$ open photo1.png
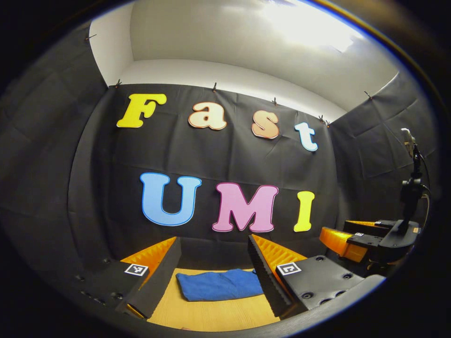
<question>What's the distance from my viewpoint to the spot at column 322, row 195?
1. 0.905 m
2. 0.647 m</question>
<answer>1.</answer>
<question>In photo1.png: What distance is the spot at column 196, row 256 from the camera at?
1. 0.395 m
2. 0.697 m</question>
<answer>2.</answer>
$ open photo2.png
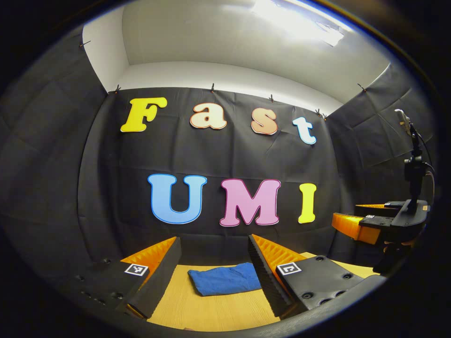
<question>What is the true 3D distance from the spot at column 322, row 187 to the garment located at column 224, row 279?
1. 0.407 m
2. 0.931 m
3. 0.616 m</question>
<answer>2.</answer>
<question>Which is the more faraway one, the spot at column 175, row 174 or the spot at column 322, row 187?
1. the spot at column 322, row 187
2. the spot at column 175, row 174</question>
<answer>1.</answer>
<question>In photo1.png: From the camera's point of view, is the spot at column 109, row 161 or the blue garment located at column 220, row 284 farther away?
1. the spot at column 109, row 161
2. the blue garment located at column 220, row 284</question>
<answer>1.</answer>
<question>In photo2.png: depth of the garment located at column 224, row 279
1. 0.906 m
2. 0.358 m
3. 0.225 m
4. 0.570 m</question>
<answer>4.</answer>
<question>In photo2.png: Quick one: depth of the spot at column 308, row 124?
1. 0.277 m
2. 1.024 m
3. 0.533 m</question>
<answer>2.</answer>
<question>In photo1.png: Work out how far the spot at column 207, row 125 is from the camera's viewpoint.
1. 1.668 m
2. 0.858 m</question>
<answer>2.</answer>
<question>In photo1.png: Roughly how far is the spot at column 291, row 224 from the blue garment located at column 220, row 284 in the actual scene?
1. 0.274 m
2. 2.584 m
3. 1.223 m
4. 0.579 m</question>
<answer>4.</answer>
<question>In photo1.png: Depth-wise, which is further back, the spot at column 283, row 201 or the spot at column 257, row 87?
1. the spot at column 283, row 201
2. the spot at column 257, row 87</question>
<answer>2.</answer>
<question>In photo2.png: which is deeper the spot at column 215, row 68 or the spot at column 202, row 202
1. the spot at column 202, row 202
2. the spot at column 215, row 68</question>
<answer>2.</answer>
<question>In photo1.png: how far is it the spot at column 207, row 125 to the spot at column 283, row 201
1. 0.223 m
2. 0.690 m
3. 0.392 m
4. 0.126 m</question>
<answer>2.</answer>
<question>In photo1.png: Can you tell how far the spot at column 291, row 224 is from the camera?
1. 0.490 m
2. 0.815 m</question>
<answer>2.</answer>
